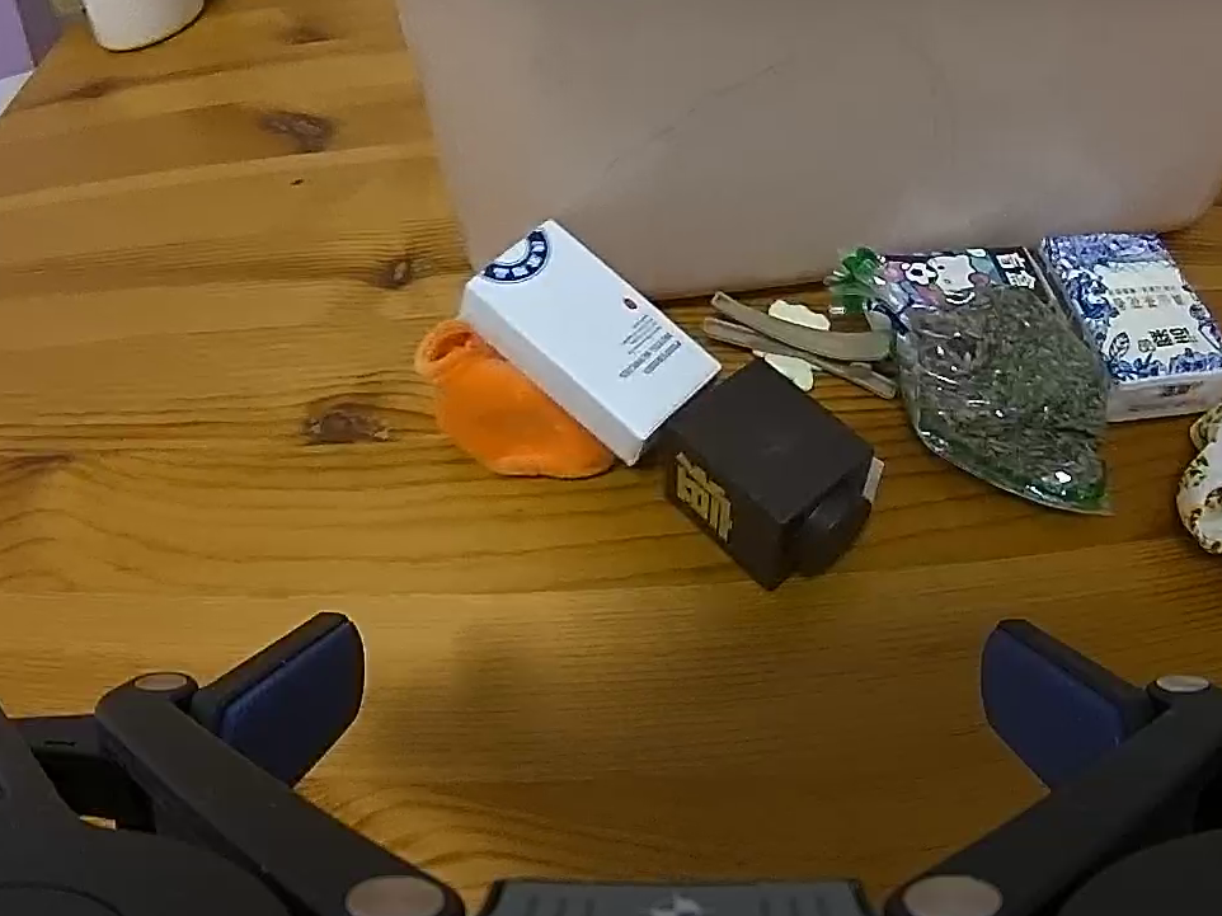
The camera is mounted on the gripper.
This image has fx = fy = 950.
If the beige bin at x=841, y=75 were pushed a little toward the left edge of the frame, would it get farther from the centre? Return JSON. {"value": "no"}
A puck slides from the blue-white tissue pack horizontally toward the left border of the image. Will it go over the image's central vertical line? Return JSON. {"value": "yes"}
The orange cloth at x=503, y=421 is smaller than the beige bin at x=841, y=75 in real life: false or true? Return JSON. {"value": "true"}
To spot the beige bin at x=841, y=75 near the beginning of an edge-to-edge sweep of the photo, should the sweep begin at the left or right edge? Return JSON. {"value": "right"}
